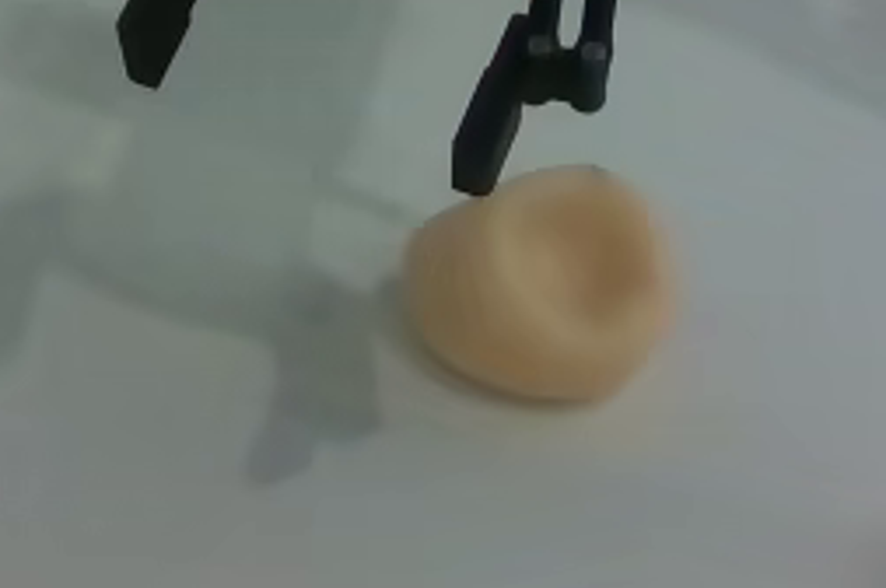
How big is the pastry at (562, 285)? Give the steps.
Actual span ≈ 6.6 cm
Endpoints: (400, 285), (674, 285)
Span in pixels = 674 − 400 = 274 px
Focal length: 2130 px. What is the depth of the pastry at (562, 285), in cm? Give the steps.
Distance from the camera = focal length × actual span ÷ span in pixels = 2130 × 6.6 ÷ 274 = 51.3 cm
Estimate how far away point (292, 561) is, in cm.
45.4
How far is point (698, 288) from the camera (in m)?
0.56
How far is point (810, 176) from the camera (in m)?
0.61
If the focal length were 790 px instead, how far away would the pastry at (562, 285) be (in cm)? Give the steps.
Distance from the camera = focal length × actual span ÷ span in pixels = 790 × 6.6 ÷ 274 = 19.0 cm
